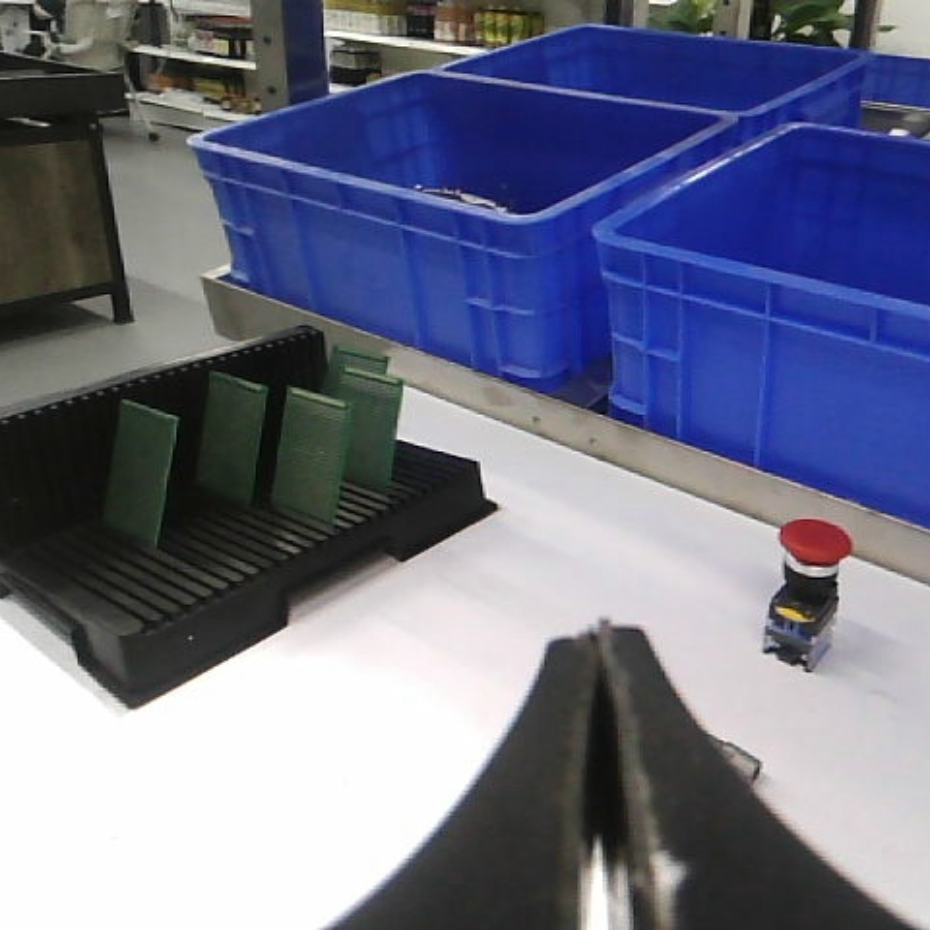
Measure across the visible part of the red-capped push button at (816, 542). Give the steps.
Actual size ~ 3.7 cm
Edges: (781, 542), (851, 542)
Apparent size = 851 - 781 = 70 px
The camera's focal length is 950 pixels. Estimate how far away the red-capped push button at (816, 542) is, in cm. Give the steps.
Distance from the camera = focal length * actual size / apparent size = 950 * 3.7 / 70 = 50.2 cm
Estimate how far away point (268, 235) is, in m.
0.894
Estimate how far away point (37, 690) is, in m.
0.486
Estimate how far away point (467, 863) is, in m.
0.069
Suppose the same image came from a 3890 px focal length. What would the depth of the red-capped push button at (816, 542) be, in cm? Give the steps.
Distance from the camera = focal length * actual size / apparent size = 3890 * 3.7 / 70 = 205.6 cm
